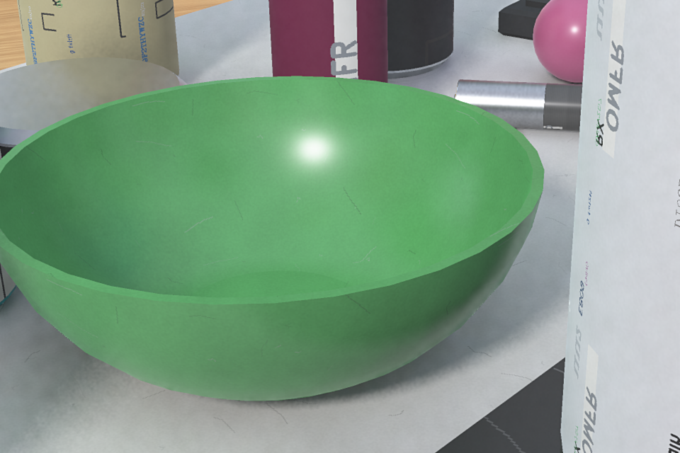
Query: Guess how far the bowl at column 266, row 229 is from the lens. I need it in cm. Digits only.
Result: 38.9
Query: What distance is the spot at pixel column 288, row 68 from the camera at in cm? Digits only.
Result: 45.4
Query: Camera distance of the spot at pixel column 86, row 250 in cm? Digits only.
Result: 35.7
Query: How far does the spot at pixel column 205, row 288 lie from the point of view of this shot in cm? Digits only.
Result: 36.7
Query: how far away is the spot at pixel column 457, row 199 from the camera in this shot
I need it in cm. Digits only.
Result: 36.5
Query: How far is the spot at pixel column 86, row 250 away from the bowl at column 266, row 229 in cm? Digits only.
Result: 6.0
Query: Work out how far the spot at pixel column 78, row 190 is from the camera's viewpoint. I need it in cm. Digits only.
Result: 36.5
